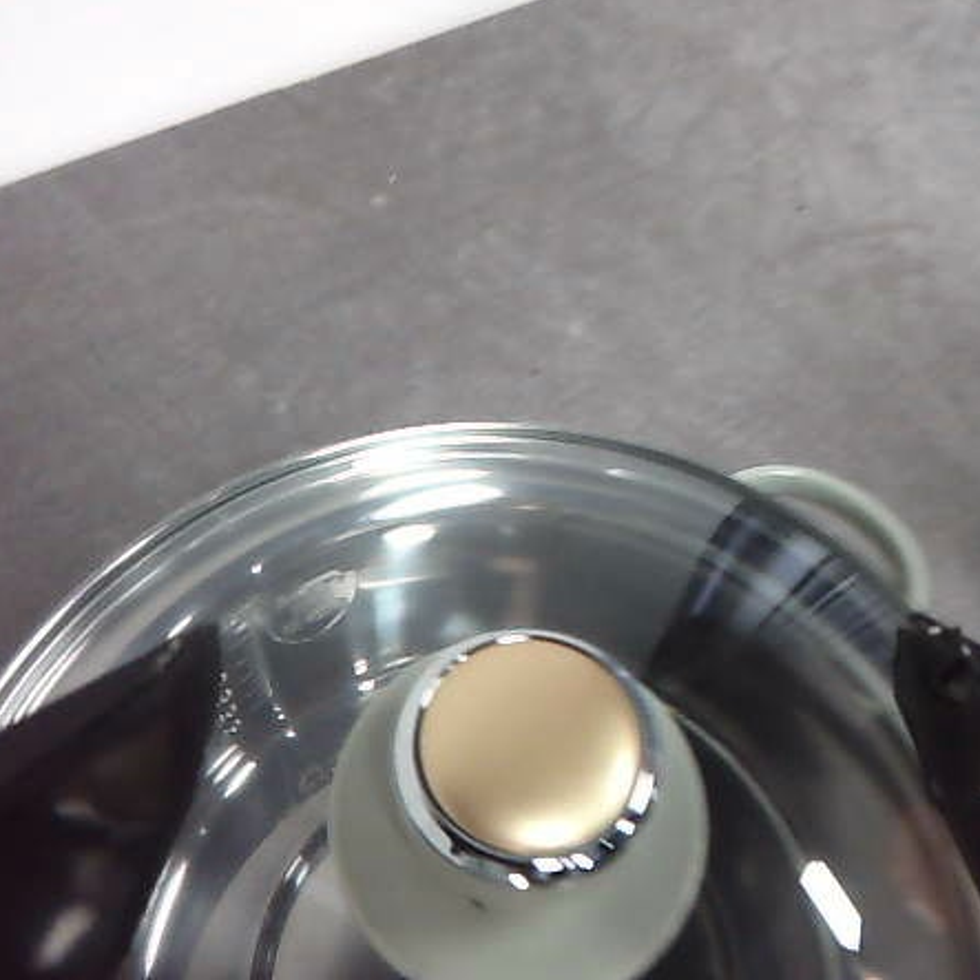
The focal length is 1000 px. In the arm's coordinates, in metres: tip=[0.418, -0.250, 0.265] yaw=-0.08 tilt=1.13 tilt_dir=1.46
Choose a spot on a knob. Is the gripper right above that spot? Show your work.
Knob: pixel (527, 746)
Going straight down, the gripper lands at: (543, 817)
Gap right in the picture ≈ -0.003 m
Gap up in the picture ≈ 0.012 m
Picture right, in the arm's axes = (cos(yaw), sin(yaw)) = (cos(-0.08), sin(-0.08)) = (0.997, -0.080)
Picture up, in the arm's axes = (-sin(yaw), cos(yaw)) = (0.080, 0.997)
Move = gap right * picture right + gap up * picture up = -0.003 * (0.997, -0.080) + 0.012 * (0.080, 0.997) = (-0.002, 0.012) m
New position = tip + move = (0.418, -0.250) + (-0.002, 0.012) = (0.416, -0.238) m
Distance to move = sqrt((-0.002)^2 + 0.012^2) = 0.012 m
Lined up (within 0.02 m)? 0.012 < 0.02, so yes
